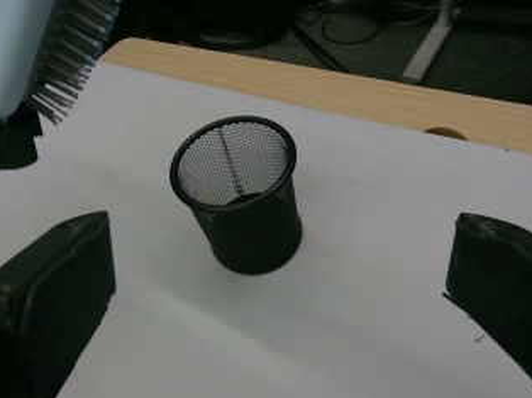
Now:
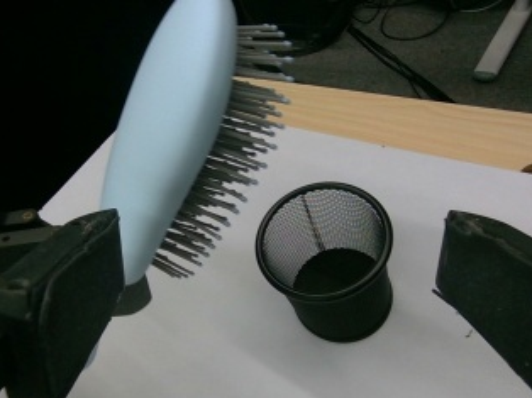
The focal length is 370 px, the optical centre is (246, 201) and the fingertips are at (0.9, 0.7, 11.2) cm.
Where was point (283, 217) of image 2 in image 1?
[200, 150]
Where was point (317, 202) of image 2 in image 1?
[234, 137]
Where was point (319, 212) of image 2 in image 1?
[236, 149]
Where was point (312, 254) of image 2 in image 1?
[231, 198]
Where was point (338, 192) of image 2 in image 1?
[253, 126]
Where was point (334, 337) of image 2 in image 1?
[243, 269]
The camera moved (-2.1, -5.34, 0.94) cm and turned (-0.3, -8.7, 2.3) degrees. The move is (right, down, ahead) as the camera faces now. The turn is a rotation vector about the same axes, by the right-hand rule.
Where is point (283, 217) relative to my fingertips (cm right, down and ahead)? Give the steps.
Match in image 1: (200, 150)
Lens distortion: small
Corrected for the turn = (200, 150) rotated by (0.3, 8.7, -2.3) degrees = (254, 149)
Parallax in y = 149 − 217 = -68 px
Pixels from centre = 149 − 201 = -52 px
Depth = (focal length × move down − pixels from centre × move ahead) / parallax = (370 × (-5.34) − (-52) × 0.94) / (-68) = (-1975.8 − (-48.88)) / (-68) = -1926.92 / (-68) = 28.3 cm
Right of the camera = (x − centre x) × depth / focal length = (283 − 246) × 28.3 / 370 = 2.8 cm
Down from the camera = (y − centre y) × depth / focal length = (217 − 201) × 28.3 / 370 = 1.2 cm
From the fingertips = (right, down, depth) − fingertips = (2.8, 1.2, 28.3) − (0.9, 0.7, 11.2) = (1.9, 0.5, 17.1) cm
Between the fingers? no
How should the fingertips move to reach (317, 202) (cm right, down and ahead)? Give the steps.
Match in image 1: (234, 137)
Lens distortion: small
Corrected for the turn = (234, 137) rotated by (0.3, 8.7, -2.3) degrees = (288, 134)
Parallax in y = 134 − 202 = -68 px
Pixels from centre = 134 − 201 = -67 px
Depth = (focal length × move down − pixels from centre × move ahead) / parallax = (370 × (-5.34) − (-67) × 0.94) / (-68) = (-1975.8 − (-62.98)) / (-68) = -1912.82 / (-68) = 28.1 cm
Right of the camera = (x − centre x) × depth / focal length = (317 − 246) × 28.1 / 370 = 5.4 cm
Down from the camera = (y − centre y) × depth / focal length = (202 − 201) × 28.1 / 370 = 0.1 cm
From the fingertips = (right, down, depth) − fingertips = (5.4, 0.1, 28.1) − (0.9, 0.7, 11.2) = (4.5, -0.6, 16.9) cm
Between the fingers? no
